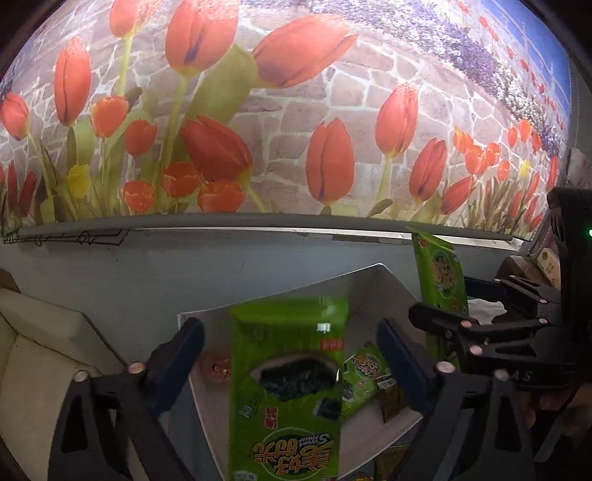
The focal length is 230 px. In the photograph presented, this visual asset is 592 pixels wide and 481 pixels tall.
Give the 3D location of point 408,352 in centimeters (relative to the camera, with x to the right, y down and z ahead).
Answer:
(5.0, 4.2, 8.3)

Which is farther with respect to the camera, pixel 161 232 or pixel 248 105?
pixel 161 232

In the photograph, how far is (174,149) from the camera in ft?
0.67

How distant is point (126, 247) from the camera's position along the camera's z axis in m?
0.32

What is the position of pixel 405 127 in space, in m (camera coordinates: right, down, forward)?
(0.138, -0.156, 0.221)

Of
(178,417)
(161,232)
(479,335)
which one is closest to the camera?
(479,335)

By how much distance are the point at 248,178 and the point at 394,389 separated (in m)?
0.34

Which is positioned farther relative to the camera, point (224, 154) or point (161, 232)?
point (161, 232)

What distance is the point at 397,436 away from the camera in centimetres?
15.6

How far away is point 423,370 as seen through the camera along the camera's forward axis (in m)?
0.07

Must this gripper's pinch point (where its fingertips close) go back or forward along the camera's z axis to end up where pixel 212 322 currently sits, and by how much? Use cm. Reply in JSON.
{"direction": "forward", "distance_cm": 11.0}

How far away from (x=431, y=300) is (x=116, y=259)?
1.536ft

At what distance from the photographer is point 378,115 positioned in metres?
0.21

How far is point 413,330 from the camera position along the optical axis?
0.28 meters

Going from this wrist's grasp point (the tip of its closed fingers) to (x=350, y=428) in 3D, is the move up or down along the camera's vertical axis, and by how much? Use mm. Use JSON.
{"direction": "down", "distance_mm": 191}

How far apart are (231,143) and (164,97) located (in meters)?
0.10

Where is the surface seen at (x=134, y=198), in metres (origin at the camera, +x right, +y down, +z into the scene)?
(-0.192, -0.070, 0.221)

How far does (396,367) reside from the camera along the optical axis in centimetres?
8.9

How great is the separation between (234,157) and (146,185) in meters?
0.11

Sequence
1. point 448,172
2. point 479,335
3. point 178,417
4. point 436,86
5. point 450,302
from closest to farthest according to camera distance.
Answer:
point 479,335
point 450,302
point 436,86
point 178,417
point 448,172

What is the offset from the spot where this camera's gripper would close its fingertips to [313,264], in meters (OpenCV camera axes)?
(0.036, -0.020, 0.256)

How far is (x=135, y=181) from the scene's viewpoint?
211 mm

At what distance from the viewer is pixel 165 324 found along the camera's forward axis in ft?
1.23

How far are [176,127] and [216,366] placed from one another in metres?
0.29

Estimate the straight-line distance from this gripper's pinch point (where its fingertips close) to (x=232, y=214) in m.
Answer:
0.17

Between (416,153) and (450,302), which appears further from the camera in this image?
(416,153)

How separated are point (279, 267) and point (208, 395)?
0.763ft
